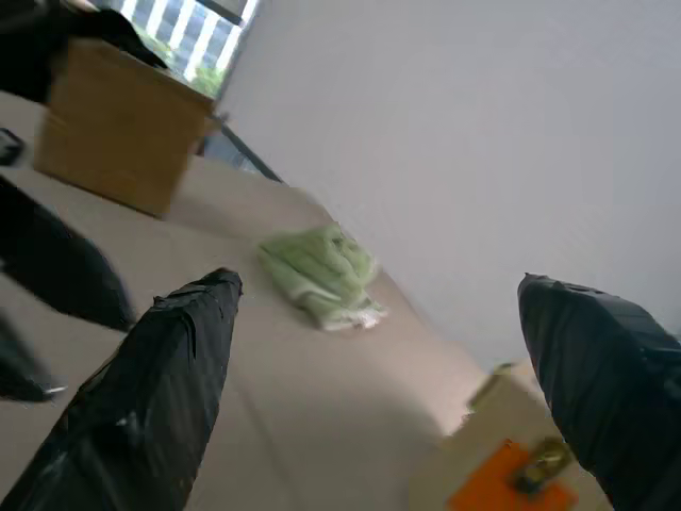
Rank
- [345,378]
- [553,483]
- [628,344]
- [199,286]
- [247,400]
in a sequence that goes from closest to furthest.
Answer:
[628,344], [199,286], [553,483], [247,400], [345,378]

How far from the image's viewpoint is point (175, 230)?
0.472m

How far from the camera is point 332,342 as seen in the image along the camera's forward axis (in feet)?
1.488

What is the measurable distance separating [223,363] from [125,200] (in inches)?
16.31

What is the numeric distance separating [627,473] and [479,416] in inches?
7.41

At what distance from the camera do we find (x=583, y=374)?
0.073 m

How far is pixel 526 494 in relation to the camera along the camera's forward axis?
21.3 centimetres

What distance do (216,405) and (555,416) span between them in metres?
0.068

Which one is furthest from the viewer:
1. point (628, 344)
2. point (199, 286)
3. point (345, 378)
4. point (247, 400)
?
point (345, 378)

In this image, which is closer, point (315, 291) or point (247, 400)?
point (247, 400)

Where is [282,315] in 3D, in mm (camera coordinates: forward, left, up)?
(447, 58, -65)

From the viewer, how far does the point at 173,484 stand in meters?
0.065

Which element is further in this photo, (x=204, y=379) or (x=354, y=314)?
(x=354, y=314)

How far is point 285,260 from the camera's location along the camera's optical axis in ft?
1.494

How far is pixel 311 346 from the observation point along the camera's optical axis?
424mm

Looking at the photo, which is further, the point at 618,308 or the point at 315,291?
the point at 315,291

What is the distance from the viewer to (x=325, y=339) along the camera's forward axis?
0.450m

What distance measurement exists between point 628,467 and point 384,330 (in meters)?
0.487

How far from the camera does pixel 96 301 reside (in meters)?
0.146

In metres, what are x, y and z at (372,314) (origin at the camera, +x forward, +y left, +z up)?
(0.481, -0.041, -0.068)

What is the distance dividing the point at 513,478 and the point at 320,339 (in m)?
0.253

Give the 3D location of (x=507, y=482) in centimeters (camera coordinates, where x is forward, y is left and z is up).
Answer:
(22.0, -8.9, -12.0)
